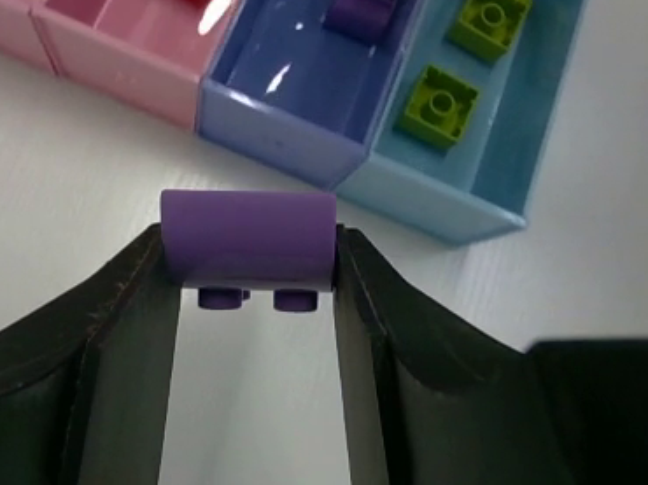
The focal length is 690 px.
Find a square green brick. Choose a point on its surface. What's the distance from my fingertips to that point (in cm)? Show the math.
Where the fingertips would meet: pixel (255, 242), depth: about 14.9 cm
Square green brick: pixel (442, 102), depth: about 35.6 cm
Ahead = object depth - fingertip depth = 35.6 - 14.9 = 20.7 cm
Right of the fingertips: about 8.7 cm
Down from the fingertips: about -4.7 cm
Total distance = sqrt(ahead^2 + right^2 + down^2) = sqrt(20.7^2 + 8.7^2 + (-4.7)^2) = 22.9 cm
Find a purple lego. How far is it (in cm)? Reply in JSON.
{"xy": [359, 14], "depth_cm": 35.6}
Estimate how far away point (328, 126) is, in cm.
35.8
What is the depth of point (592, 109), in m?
0.39
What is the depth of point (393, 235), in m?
0.35
